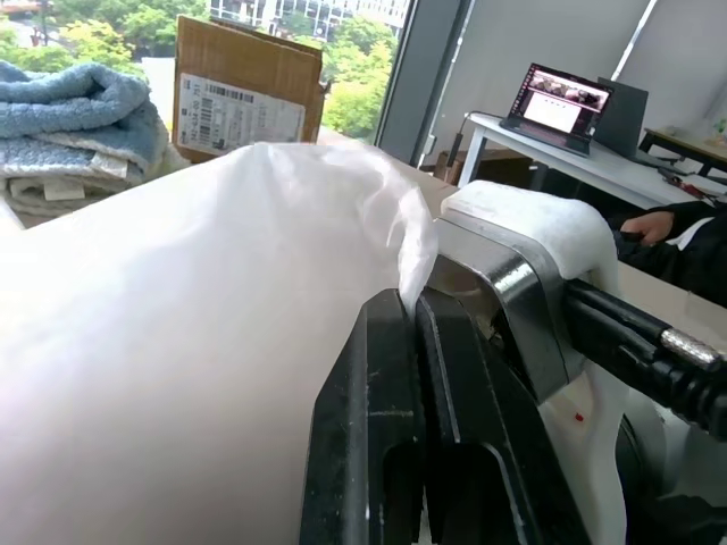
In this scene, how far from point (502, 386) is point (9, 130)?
34.7cm

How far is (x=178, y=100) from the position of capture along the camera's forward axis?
1.292 ft

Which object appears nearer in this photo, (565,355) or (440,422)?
(440,422)

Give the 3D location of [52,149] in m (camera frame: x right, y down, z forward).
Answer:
(-0.210, -0.081, 0.296)

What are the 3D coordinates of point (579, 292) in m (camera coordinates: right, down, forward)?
(0.050, 0.005, 0.108)

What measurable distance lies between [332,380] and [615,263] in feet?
0.292

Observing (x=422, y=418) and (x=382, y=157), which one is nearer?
(x=422, y=418)

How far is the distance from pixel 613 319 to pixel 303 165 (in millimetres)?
86

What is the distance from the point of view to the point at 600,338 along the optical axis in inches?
4.14

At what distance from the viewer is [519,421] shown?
0.198 feet

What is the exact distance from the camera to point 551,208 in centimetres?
12.1

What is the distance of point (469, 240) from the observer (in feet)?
0.363

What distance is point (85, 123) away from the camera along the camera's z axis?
305mm

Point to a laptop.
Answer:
[557, 102]

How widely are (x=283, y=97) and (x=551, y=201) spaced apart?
0.325 meters

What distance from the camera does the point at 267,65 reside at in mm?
382

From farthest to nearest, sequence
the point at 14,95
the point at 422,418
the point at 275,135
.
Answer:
1. the point at 275,135
2. the point at 14,95
3. the point at 422,418

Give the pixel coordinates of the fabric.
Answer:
(172,342)

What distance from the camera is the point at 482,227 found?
116 mm
